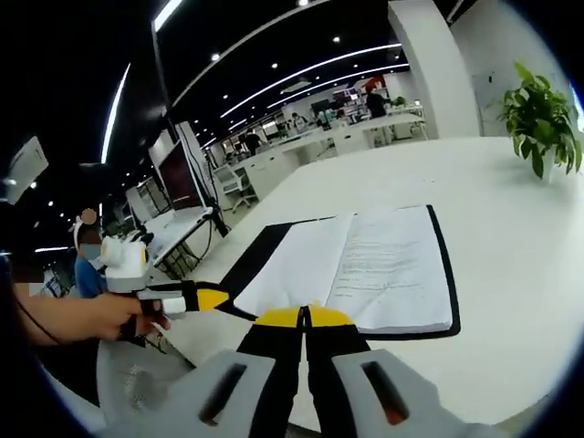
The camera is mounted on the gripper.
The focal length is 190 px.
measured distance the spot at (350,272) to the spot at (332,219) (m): 0.205
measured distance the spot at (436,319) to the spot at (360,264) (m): 0.166
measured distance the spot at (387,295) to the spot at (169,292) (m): 0.304
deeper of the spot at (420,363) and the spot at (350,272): spot at (350,272)
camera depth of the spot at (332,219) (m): 0.493
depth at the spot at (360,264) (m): 0.317
